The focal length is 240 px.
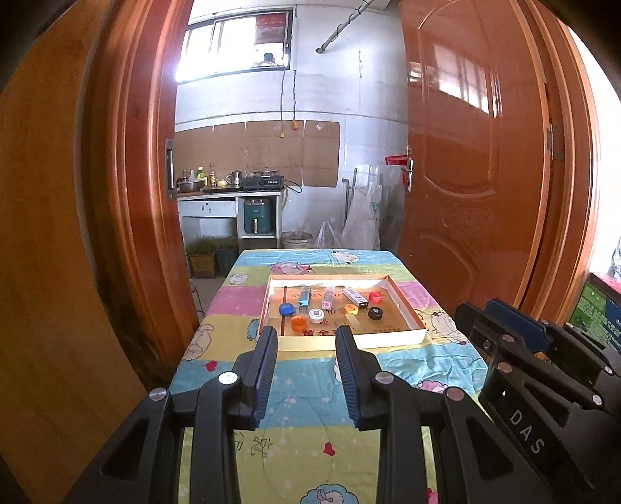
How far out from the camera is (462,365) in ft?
1.099

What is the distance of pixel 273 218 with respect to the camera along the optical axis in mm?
1917

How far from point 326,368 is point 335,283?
26.9cm

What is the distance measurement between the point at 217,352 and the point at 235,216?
159.8cm

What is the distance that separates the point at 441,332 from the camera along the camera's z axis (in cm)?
42.4

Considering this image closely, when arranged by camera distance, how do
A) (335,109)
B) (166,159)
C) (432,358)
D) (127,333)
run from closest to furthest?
(127,333) < (166,159) < (432,358) < (335,109)

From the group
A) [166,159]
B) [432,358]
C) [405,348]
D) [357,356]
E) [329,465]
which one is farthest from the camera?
[405,348]

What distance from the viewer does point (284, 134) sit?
1.981 m

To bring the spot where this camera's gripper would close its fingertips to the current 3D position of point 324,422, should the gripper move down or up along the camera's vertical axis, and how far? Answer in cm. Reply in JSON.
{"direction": "down", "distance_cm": 16.1}

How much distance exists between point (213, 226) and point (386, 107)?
6.802 ft

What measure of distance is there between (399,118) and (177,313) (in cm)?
252.6

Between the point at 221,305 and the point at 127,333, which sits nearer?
the point at 127,333

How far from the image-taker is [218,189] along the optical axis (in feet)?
5.564

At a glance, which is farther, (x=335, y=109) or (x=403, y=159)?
(x=335, y=109)

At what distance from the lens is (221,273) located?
2.021 meters

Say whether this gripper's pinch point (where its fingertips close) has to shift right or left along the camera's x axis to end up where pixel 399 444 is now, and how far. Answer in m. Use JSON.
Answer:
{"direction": "right", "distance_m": 0.025}

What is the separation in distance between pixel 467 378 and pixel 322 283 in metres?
0.394

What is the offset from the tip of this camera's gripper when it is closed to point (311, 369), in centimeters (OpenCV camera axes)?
(0.5, 11.8, 21.8)

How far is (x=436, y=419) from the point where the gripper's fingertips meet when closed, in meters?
0.084

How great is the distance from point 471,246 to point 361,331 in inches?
22.12

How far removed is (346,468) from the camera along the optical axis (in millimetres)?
200

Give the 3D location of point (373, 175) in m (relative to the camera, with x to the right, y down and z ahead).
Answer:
(0.647, -0.942, 2.158)

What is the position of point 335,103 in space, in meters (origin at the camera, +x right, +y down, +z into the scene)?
(0.265, -1.609, 1.866)

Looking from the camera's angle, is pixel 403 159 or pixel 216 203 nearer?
pixel 403 159

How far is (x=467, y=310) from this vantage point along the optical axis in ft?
0.391

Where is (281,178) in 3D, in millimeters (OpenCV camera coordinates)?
(-205, -697, 1699)

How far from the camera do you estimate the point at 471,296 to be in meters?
0.684
